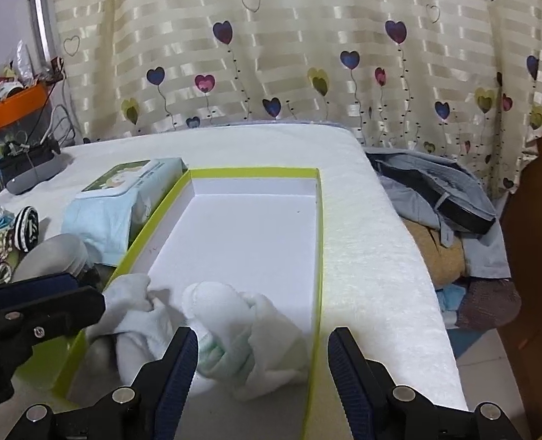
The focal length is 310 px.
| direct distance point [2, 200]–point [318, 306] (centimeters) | 65.1 |
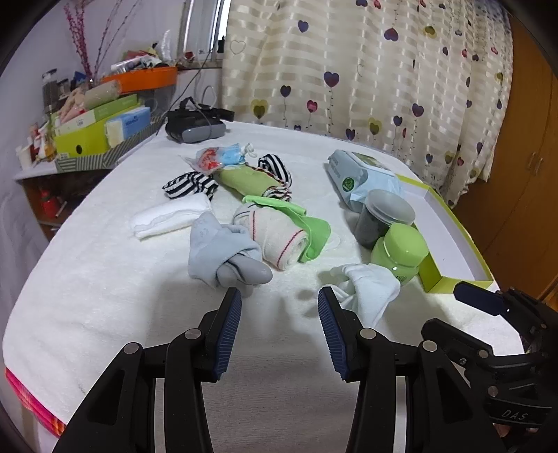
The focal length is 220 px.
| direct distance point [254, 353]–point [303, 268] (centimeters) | 10.2 |
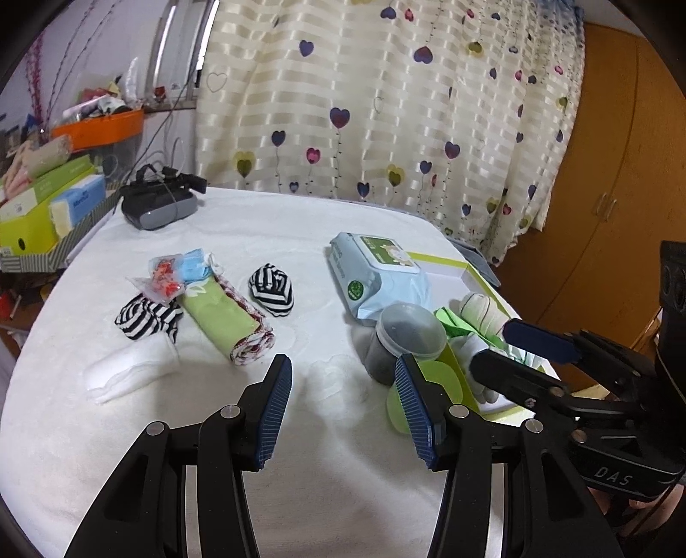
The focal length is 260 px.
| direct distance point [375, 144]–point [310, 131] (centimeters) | 19.2 |
